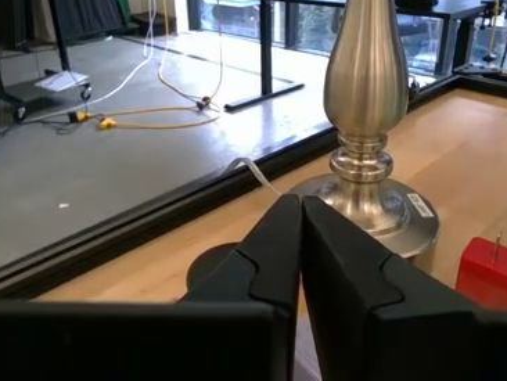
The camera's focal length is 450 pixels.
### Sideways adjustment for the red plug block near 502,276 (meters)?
right by 0.14 m

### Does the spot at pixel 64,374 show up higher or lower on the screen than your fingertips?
lower

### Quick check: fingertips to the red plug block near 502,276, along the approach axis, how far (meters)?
0.12 m

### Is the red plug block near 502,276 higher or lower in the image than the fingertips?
lower

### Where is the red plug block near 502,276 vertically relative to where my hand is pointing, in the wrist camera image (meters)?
down by 0.11 m

